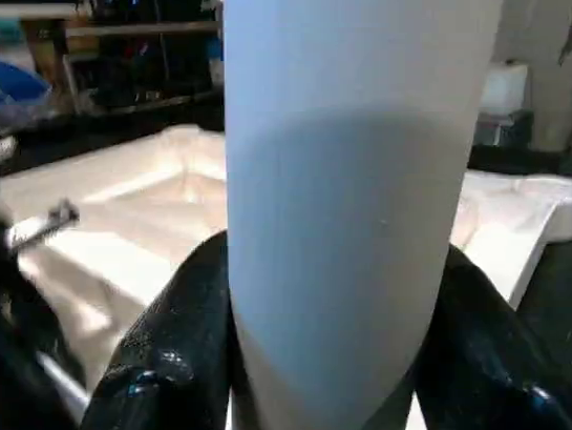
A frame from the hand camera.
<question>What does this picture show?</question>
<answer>A smooth, white, rounded object is held up close between two shiny black gripper fingers, with a blurry pale tray-like surface and a cluttered room behind it.</answer>
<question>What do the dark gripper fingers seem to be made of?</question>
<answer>They seem to be made of a shiny black plastic or rubber.</answer>
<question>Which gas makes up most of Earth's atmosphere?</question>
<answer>Nitrogen</answer>
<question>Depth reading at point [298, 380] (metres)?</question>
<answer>0.066 m</answer>
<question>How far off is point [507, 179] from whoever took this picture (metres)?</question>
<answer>0.366 m</answer>
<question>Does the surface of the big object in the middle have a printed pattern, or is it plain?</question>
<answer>It is plain, with no printed pattern, though a shadow falls across it.</answer>
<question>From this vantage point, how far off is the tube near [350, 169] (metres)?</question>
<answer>0.051 m</answer>
